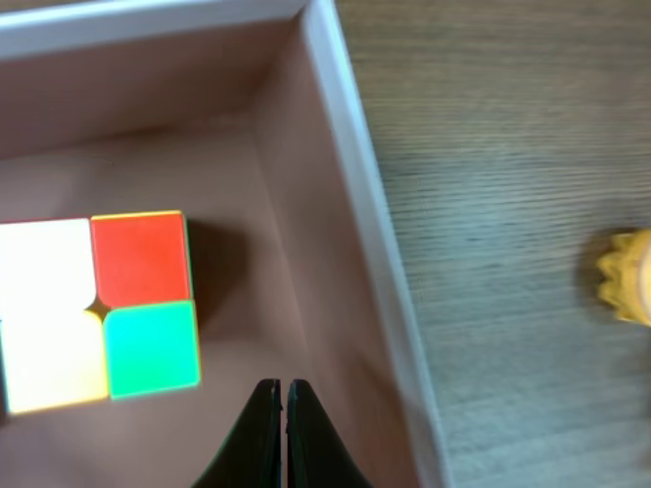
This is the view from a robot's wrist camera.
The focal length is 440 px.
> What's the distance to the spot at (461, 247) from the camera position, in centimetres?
About 21.0 cm from the camera.
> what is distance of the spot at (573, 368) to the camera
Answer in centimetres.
It's about 23.3 cm away.
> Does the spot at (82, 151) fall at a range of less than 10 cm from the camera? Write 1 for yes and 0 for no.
0
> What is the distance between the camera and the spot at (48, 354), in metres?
About 0.100 m.
